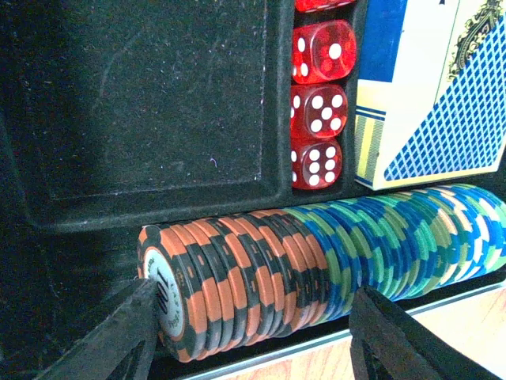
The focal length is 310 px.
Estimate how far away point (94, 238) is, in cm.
10.0
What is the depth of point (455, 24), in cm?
9.3
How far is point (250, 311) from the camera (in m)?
0.082
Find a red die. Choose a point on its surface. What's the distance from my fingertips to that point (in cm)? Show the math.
Where the fingertips would meet: at (257, 294), depth ~ 9.6 cm
Red die: at (324, 47), depth ~ 9.3 cm
Ahead = object depth - fingertip depth = 9.3 - 9.6 = -0.3 cm
Right of the fingertips ~ 2.0 cm
Down from the fingertips ~ -7.5 cm
Distance = sqrt(ahead**2 + right**2 + down**2) = sqrt((-0.3)**2 + 2.0**2 + (-7.5)**2) = 7.8 cm
